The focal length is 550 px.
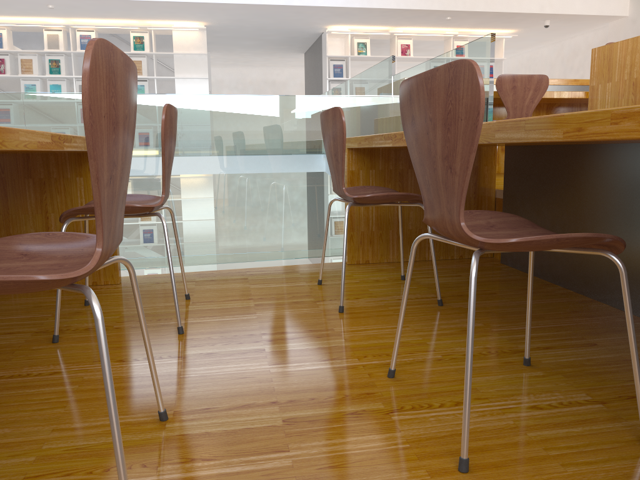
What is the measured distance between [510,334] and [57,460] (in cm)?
123

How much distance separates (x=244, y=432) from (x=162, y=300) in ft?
3.57

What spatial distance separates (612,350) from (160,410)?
1.19 m

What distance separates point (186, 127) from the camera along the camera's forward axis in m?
2.45

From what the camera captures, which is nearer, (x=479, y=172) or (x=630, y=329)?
(x=630, y=329)

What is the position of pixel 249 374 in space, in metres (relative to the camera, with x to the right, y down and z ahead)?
(-0.18, 0.33, 1.38)

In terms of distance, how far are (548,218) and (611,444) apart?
1.38 metres

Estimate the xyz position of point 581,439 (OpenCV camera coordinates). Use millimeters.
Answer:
(496, 379, 1051)

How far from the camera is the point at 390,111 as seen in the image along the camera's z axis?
8.80ft

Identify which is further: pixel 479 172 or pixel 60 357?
pixel 479 172

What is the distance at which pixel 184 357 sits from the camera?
1.50 m

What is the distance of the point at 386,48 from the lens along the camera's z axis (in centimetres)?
992

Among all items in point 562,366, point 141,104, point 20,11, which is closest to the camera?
point 562,366

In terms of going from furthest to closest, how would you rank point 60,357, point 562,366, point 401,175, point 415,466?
point 401,175 > point 60,357 > point 562,366 > point 415,466

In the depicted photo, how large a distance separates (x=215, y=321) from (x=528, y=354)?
3.16ft

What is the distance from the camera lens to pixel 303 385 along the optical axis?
4.29 ft

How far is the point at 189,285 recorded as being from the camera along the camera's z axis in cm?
230

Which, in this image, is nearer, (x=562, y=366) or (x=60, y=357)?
(x=562, y=366)

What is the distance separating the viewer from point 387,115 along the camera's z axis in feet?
8.80

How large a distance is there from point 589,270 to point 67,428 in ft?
5.81

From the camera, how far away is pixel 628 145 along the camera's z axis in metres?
1.81

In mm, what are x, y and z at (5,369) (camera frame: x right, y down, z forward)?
(-814, 336, 1434)

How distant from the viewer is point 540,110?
454 cm
